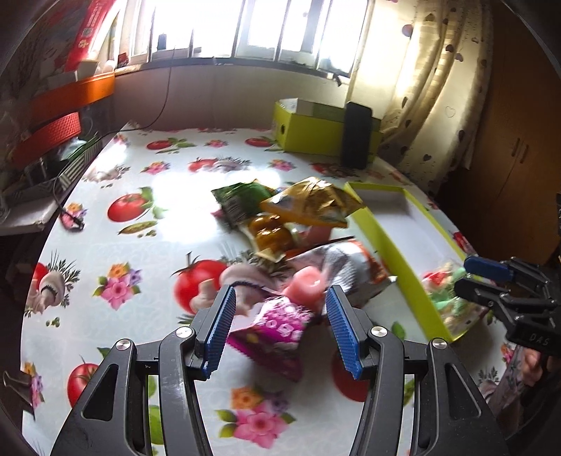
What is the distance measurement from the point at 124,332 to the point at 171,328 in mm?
48

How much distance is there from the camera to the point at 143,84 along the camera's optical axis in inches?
17.91

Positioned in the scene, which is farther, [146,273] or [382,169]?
[382,169]

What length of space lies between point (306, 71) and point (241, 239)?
0.656 m

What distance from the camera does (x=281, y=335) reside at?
14.2 centimetres

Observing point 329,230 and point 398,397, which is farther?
point 329,230

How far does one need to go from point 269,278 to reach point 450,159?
104.7 centimetres

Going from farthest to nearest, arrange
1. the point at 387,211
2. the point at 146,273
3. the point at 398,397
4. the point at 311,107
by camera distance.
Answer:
the point at 311,107 > the point at 387,211 > the point at 146,273 > the point at 398,397

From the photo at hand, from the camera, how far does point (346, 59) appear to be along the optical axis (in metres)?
0.583

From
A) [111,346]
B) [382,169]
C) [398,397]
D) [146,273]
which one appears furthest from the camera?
[382,169]

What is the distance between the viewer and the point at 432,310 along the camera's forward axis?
0.179 metres

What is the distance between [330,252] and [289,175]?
232 millimetres

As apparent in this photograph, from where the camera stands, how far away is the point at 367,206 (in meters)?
0.348

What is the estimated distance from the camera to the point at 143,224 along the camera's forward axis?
9.38 inches

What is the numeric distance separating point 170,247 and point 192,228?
3.9 cm

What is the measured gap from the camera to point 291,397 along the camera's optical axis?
135 millimetres

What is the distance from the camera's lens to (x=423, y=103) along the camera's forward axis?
1.903ft

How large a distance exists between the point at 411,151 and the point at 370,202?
68.6cm

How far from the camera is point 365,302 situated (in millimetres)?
172

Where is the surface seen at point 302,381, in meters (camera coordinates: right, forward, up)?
(0.019, 0.147, -0.120)

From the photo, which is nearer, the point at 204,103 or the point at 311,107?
the point at 311,107

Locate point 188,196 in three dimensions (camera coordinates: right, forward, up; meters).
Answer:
(-0.133, 0.293, 0.057)

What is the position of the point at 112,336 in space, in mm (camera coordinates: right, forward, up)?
(-149, 134, -91)
